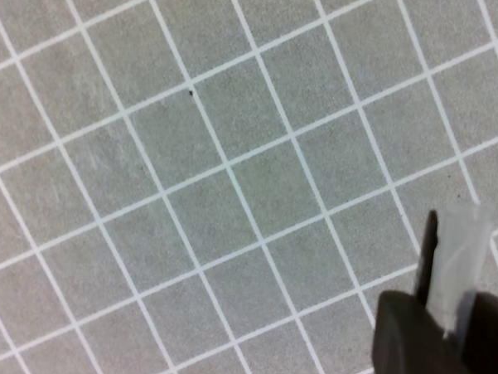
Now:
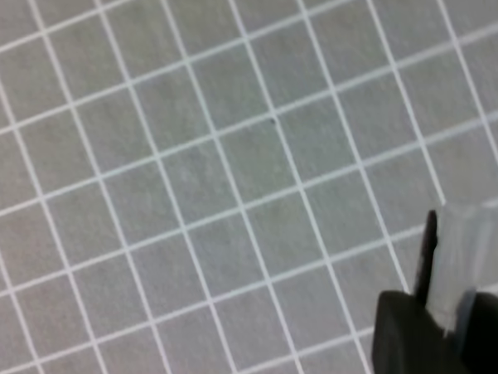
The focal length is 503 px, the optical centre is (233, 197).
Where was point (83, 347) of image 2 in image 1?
[2, 357]
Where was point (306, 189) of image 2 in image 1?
[233, 167]
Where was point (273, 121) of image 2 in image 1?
[190, 92]
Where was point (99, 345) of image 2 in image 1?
[21, 353]
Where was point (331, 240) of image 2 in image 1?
[264, 220]
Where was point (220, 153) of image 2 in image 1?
[133, 132]
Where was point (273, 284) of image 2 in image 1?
[205, 271]
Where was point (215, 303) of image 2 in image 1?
[143, 298]
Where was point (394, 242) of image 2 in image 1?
[332, 216]
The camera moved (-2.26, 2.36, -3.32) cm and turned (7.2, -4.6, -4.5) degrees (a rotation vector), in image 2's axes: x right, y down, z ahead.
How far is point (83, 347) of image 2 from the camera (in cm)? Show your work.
Match in image 1: (2, 357)
Lens distortion: small
Without the rotation = (2, 357) rotated by (-7.2, 4.6, 4.5) degrees = (26, 405)
Shift in y = 405 - 347 = 58 px
Pixels from centre = 405 - 197 = 208 px
Depth = (focal length * move down - pixels from centre * move ahead) / shift = (503 * 2.36 - 208 * (-3.32)) / 58 = (1187.08 - (-690.56)) / 58 = 1877.64 / 58 = 32.4 cm
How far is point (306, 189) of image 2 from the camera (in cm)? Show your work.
Match in image 1: (233, 167)
Lens distortion: small
Without the rotation = (233, 167) rotated by (-7.2, 4.6, 4.5) degrees = (273, 232)
Shift in y = 232 - 189 = 43 px
Pixels from centre = 232 - 197 = 35 px
Depth = (focal length * move down - pixels from centre * move ahead) / shift = (503 * 2.36 - 35 * (-3.32)) / 43 = (1187.08 - (-116.2)) / 43 = 1303.28 / 43 = 30.3 cm
